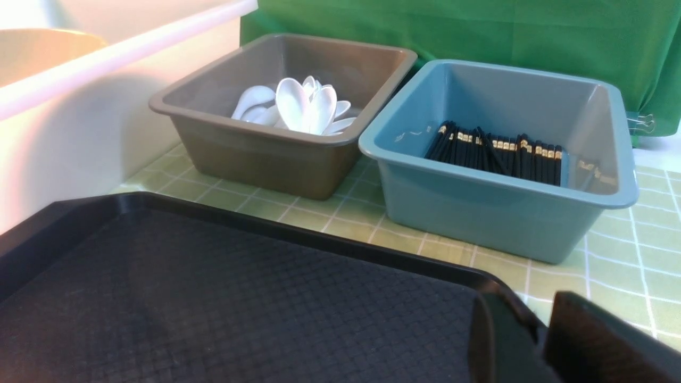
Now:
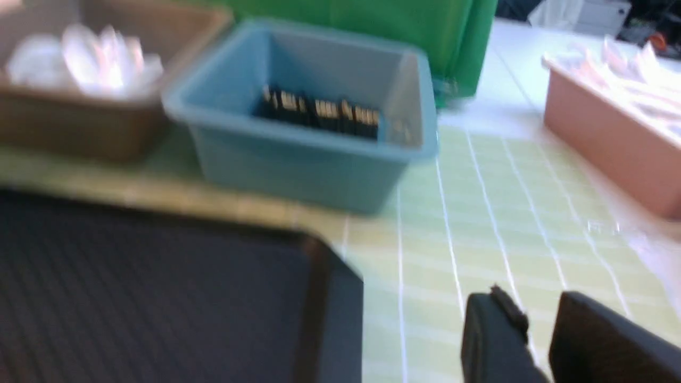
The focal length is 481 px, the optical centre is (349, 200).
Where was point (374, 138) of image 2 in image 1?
[557, 181]
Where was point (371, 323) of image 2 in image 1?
hidden
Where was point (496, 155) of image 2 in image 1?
out of view
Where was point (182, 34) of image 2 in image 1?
[368, 76]
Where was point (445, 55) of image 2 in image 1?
[641, 88]
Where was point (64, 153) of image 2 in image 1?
[272, 186]
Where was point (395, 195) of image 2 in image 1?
[580, 241]
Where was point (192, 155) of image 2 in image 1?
[375, 191]
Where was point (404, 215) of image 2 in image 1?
[592, 264]
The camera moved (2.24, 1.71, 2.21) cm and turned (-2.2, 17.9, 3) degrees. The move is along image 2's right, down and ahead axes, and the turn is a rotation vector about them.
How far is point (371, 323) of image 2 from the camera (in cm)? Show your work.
Match in image 1: hidden, so can't triangulate
Estimated depth ≈ 33.4 cm
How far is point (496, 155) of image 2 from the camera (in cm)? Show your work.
Match in image 1: out of view, so can't triangulate
Estimated depth ≈ 56.1 cm
